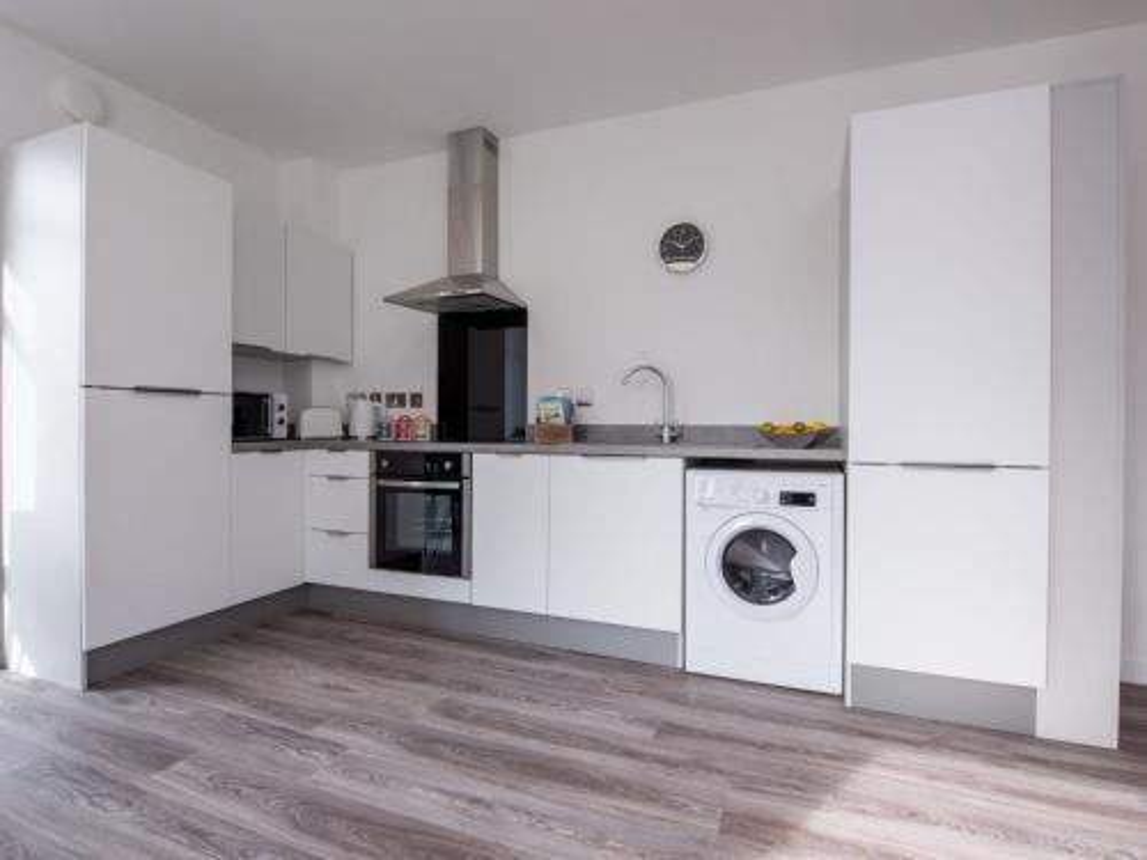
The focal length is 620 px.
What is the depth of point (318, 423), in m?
3.346
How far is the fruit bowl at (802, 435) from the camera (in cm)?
240.6
